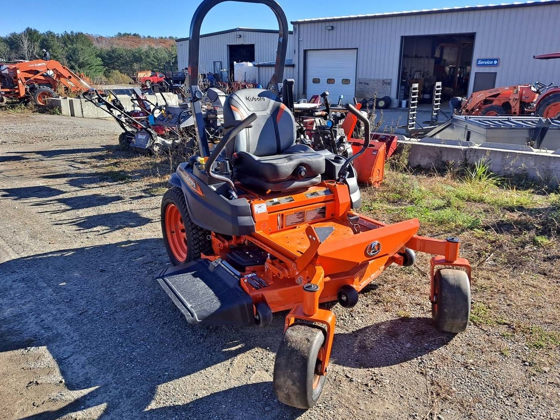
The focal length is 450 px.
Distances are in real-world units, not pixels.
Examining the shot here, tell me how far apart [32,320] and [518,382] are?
3.40m

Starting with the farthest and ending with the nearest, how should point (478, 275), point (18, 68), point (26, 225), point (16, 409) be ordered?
point (18, 68) → point (26, 225) → point (478, 275) → point (16, 409)

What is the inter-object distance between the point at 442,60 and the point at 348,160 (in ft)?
72.8

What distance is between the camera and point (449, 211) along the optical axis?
5451 millimetres

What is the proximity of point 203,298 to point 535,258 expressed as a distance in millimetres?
3150

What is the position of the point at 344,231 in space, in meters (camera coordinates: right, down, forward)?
(0.52, 0.17, 3.57)

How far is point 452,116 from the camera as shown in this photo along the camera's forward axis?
9626mm

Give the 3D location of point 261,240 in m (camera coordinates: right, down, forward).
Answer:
(-0.14, 0.22, 3.29)

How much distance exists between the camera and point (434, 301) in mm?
3161

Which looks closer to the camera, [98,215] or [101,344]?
[101,344]

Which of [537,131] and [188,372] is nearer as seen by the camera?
[188,372]

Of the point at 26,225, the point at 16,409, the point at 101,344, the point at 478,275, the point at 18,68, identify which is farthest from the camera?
the point at 18,68

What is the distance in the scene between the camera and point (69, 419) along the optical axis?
248 centimetres

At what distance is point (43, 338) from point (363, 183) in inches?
184

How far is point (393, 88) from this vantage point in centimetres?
1936

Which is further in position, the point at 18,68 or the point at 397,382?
the point at 18,68

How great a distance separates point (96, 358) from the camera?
9.81 ft

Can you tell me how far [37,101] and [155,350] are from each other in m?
16.3

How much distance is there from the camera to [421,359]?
2912 millimetres

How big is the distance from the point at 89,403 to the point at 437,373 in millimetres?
2086

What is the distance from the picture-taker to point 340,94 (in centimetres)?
2141

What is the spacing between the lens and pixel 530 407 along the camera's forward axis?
8.13 feet

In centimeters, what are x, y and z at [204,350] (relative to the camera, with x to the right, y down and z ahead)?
(-51, 95, 304)
